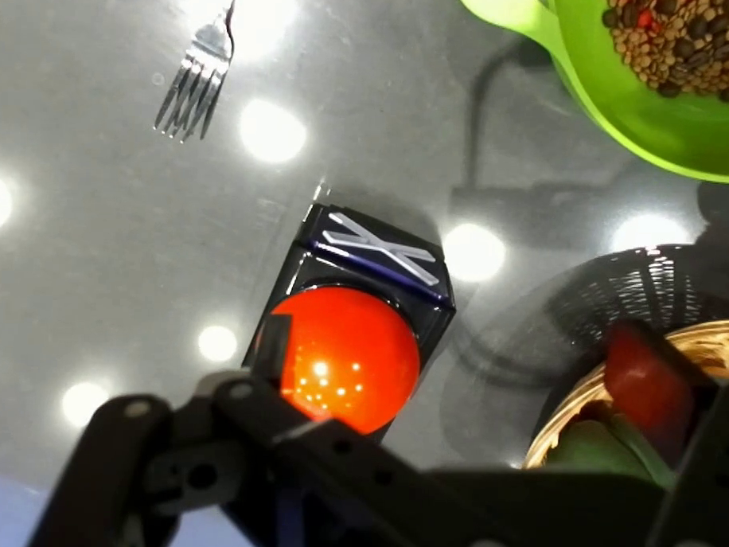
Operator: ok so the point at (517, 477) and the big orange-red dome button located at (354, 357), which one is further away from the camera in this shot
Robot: Probably the big orange-red dome button located at (354, 357).
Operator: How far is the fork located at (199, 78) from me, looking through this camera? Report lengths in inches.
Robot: The depth is 13.6 inches.
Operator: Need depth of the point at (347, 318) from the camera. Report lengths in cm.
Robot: 29.7 centimetres from the camera.
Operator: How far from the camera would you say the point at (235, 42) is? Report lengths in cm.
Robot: 33.8 centimetres from the camera.
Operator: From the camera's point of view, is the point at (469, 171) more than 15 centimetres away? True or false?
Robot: true
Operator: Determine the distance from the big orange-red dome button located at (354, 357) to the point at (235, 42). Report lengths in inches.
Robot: Close to 7.7 inches.
